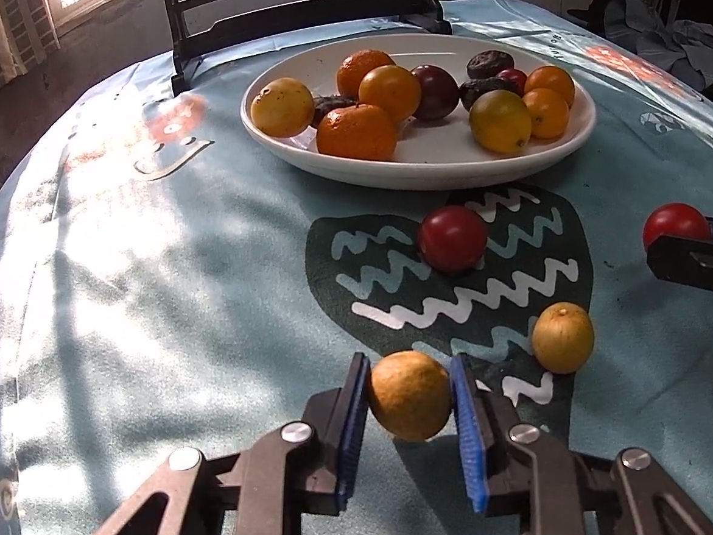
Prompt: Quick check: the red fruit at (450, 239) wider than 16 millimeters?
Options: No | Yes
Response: Yes

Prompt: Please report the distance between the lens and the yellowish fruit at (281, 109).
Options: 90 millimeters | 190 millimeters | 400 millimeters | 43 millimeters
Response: 190 millimeters

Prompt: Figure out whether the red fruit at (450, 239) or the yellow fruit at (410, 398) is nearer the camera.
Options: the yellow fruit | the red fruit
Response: the yellow fruit

